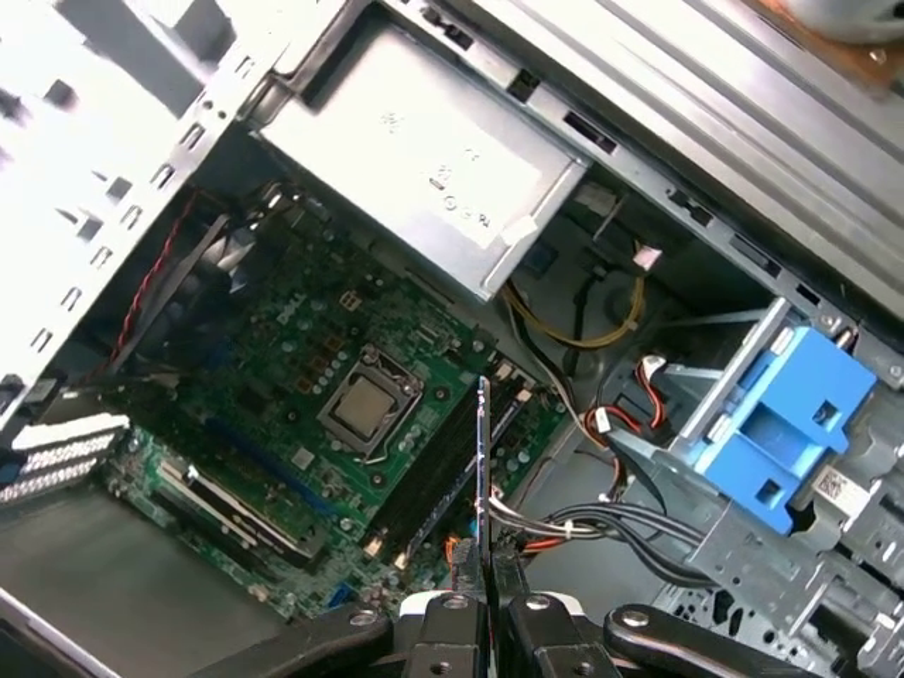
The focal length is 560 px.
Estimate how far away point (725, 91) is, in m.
0.41
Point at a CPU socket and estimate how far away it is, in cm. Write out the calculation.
Position in the image: (377, 391)
Endpoints: (340, 441), (397, 365)
Size in the image = √((397 − 340)² + (441 − 365)²) = 95 px
Real size ≈ 6.6 cm
Distance from the camera = focal length × real size / size in the image = 560 × 6.6 / 95 = 38.9 cm
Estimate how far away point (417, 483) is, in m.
0.39
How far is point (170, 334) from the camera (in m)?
0.29
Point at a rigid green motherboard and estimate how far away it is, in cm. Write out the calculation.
Position in the image: (308, 459)
Endpoints: (220, 569), (426, 291)
Size in the image = √((426 − 220)² + (569 − 291)²) = 346 px
Real size ≈ 24.5 cm
Distance from the camera = focal length × real size / size in the image = 560 × 24.5 / 346 = 39.7 cm
